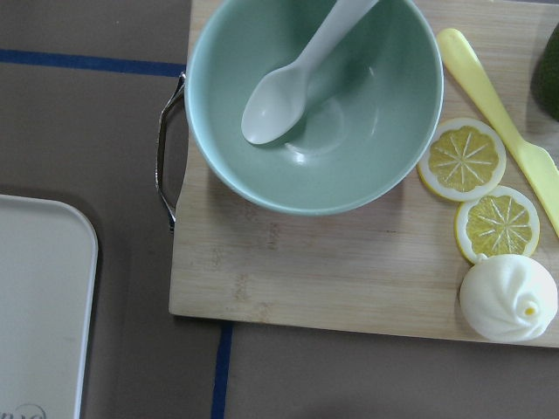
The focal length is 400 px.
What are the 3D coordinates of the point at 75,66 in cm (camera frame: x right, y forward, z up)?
(-15.5, 30.5, 10.7)

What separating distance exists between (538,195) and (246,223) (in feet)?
0.668

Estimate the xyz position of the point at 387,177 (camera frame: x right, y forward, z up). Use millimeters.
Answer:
(57, 216, 16)

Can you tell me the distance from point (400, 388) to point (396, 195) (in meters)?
0.143

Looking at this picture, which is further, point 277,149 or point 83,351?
point 83,351

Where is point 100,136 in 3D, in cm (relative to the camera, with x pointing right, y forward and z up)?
(-13.6, 30.5, 5.4)

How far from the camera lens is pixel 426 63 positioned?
0.704 feet

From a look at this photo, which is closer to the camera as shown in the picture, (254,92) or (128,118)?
(254,92)

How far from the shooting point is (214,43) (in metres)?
0.227

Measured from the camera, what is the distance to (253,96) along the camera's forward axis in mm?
253

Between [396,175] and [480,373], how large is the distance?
0.184 meters

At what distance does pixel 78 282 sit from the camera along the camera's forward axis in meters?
0.305

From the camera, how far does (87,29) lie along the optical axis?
0.304 m

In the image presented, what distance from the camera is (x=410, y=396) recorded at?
297 mm

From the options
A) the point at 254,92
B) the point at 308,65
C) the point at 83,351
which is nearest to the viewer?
the point at 308,65

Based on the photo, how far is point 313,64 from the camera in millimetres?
230

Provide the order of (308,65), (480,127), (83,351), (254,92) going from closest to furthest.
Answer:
1. (308,65)
2. (254,92)
3. (480,127)
4. (83,351)

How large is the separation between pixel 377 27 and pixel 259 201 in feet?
0.394

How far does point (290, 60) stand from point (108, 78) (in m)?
0.142

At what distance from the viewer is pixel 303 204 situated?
0.220 meters

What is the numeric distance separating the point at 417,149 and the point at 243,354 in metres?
0.195

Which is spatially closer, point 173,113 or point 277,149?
point 277,149

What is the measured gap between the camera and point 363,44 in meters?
0.242
